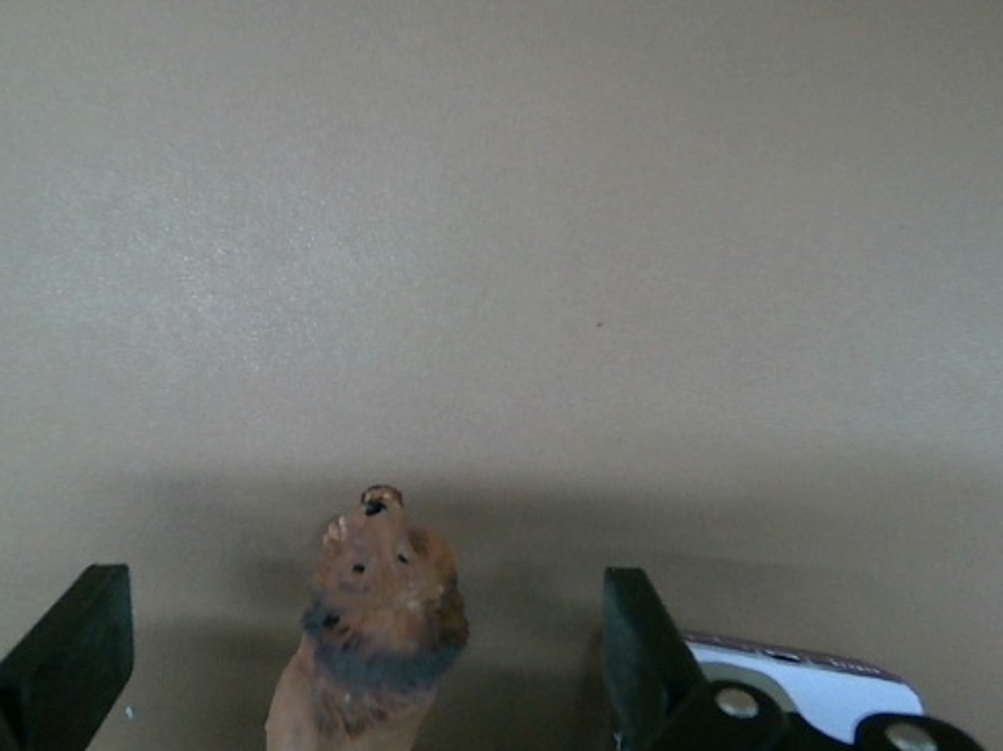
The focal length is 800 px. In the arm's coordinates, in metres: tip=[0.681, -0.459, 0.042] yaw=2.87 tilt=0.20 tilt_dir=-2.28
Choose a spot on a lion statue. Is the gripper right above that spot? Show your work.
Lion statue: pixel (371, 654)
Going straight down, the gripper lands at: (369, 585)
Gap right in the image ≈ 0.000 m
Gap up in the image ≈ -0.011 m
Image right, in the arm's axes = (cos(yaw), sin(yaw)) = (cos(2.87), sin(2.87)) = (-0.963, 0.268)
Image up, in the arm's axes = (-sin(yaw), cos(yaw)) = (-0.268, -0.963)
Move = gap right × image right + gap up × image up = 0.000 × (-0.963, 0.268) + (-0.011) × (-0.268, -0.963) = (0.003, 0.011) m
Target = tip + move = (0.681, -0.459) + (0.003, 0.011) = (0.684, -0.448) m
Length of the move = √(0.003² + 0.011²) = 0.011 m
Lined up (within 0.02 m)? 0.011 < 0.02, so yes
